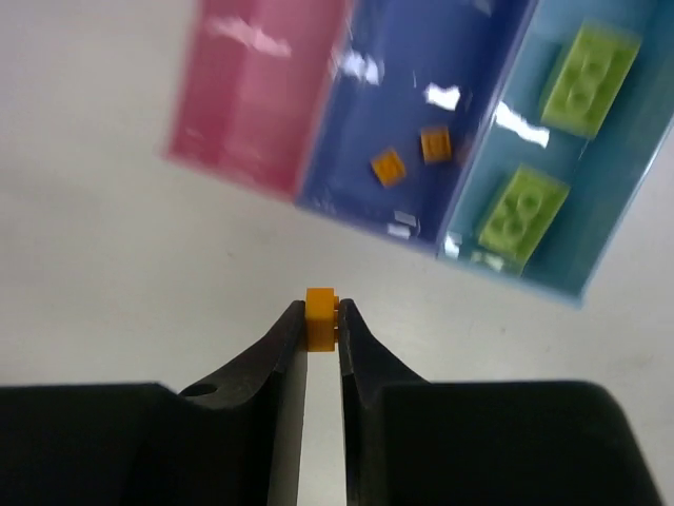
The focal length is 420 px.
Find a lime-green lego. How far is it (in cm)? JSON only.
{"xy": [586, 79], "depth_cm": 22.3}
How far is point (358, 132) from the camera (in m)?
0.266
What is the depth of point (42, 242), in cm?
32.2
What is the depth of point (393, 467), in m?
0.031
